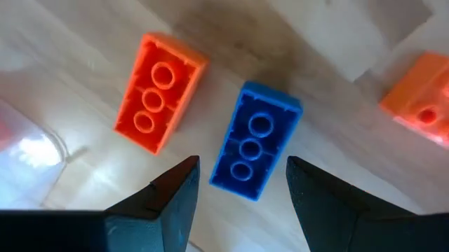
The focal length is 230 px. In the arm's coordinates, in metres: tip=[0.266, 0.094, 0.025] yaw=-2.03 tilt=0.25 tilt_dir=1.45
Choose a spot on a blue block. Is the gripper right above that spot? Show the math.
Blue block: at (267, 114)
Spot straight below the gripper: (252, 147)
Offset right in the picture ≈ 0.007 m
Offset up in the picture ≈ 0.020 m
Picture right, in the arm's axes = (cos(yaw), sin(yaw)) = (cos(-2.03), sin(-2.03)) = (-0.443, -0.896)
Picture up, in the arm's axes = (-sin(yaw), cos(yaw)) = (0.896, -0.443)
Move = offset right * picture right + offset up * picture up = 0.007 * (-0.443, -0.896) + 0.020 * (0.896, -0.443) = (0.015, -0.015) m
Goal = tip + move = (0.266, 0.094) + (0.015, -0.015) = (0.281, 0.079) m
Distance to move = sqrt(0.015^2 + (-0.015)^2) = 0.021 m
Lined up (within 0.02 m)? 0.021 >= 0.02, so no
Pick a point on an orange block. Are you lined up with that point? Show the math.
Orange block: at (169, 65)
Spot straight below the gripper: (252, 147)
Offset right in the picture ≈ -0.045 m
Offset up in the picture ≈ 0.044 m
Picture right, in the arm's axes = (cos(yaw), sin(yaw)) = (cos(-2.03), sin(-2.03)) = (-0.443, -0.896)
Picture up, in the arm's axes = (-sin(yaw), cos(yaw)) = (0.896, -0.443)
Move = offset right * picture right + offset up * picture up = -0.045 * (-0.443, -0.896) + 0.044 * (0.896, -0.443) = (0.059, 0.021) m
Goal = tip + move = (0.266, 0.094) + (0.059, 0.021) = (0.325, 0.115) m
Distance to move = sqrt(0.059^2 + 0.021^2) = 0.063 m
Lined up (within 0.02 m)? 0.063 >= 0.02, so no
